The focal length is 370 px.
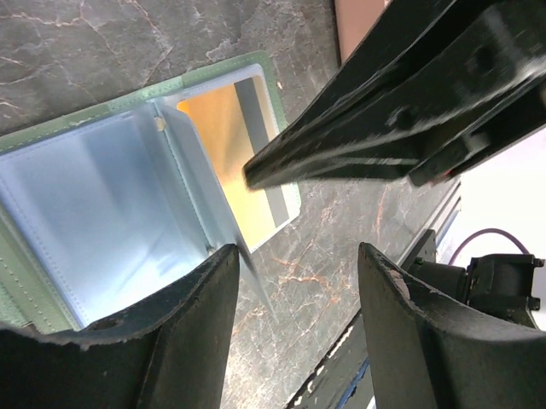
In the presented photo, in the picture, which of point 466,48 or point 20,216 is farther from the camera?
point 20,216

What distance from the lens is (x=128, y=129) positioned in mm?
154

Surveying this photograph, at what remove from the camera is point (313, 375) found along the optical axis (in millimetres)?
302

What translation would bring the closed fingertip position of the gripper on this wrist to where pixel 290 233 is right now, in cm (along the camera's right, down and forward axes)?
(0.3, 0.2, 11.2)

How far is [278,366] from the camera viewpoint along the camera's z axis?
26.3cm

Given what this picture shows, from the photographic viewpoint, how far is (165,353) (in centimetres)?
7.0

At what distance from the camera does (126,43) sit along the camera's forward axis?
15.8cm

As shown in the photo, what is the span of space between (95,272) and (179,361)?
0.085m

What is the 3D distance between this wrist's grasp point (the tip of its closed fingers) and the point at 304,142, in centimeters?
4.5

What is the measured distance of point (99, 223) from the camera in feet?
0.483

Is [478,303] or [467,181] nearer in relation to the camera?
[478,303]

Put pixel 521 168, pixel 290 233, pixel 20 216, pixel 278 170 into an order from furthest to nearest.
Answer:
pixel 521 168
pixel 290 233
pixel 278 170
pixel 20 216

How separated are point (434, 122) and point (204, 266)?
0.090m

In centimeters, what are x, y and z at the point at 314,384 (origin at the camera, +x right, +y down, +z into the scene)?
(3.5, 15.0, 30.4)

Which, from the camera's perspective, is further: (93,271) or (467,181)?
(467,181)

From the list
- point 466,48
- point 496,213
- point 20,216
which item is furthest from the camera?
point 496,213

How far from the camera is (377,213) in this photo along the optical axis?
376mm

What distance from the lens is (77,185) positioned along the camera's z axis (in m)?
0.139

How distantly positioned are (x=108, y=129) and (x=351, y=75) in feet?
0.313

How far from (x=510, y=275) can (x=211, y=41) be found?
14.65 inches

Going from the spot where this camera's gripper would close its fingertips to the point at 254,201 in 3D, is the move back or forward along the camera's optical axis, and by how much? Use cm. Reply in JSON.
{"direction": "forward", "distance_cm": 5.5}

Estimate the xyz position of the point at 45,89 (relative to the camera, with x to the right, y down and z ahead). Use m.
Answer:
(-0.081, -0.041, 0.137)

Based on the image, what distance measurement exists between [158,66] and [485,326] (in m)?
0.163

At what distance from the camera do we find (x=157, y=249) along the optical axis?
16.9cm

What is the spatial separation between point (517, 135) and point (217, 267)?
0.121 metres

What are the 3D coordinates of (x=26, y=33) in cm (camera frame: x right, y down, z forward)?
(-8.3, -5.8, 13.1)

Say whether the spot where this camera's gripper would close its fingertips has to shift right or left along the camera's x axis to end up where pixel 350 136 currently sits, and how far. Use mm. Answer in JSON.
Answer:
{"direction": "right", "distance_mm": 20}
